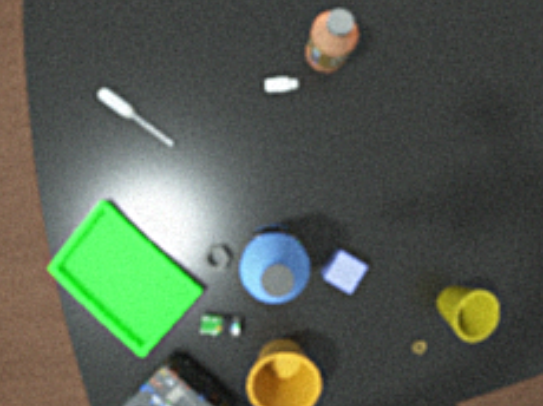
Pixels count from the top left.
Question: What's the camera's distance to the tray located at (123, 277)?
Answer: Depth: 581 mm.

Question: What distance is the block located at (343, 270) from the camera at?
Answer: About 549 mm.

Question: Answer this for the image: the nut located at (208, 263) closer to the camera than the bottle located at (275, 274)?
Answer: No

Question: How far would I have to move to get from the tray located at (123, 277) to the battery located at (220, 324) in a straight line?
Answer: It comes to 151 mm.

